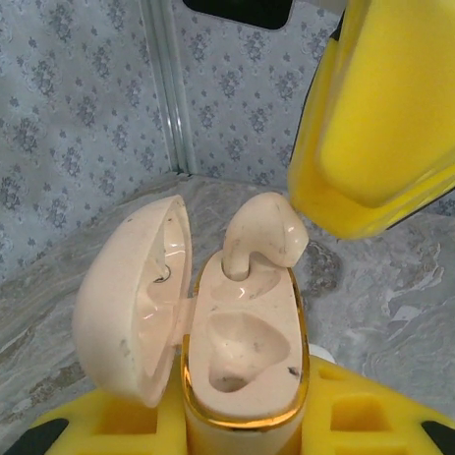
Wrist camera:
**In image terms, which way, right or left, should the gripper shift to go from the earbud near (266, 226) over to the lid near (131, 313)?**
left

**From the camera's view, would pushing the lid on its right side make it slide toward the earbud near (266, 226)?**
no

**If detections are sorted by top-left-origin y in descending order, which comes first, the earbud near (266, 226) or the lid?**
the lid

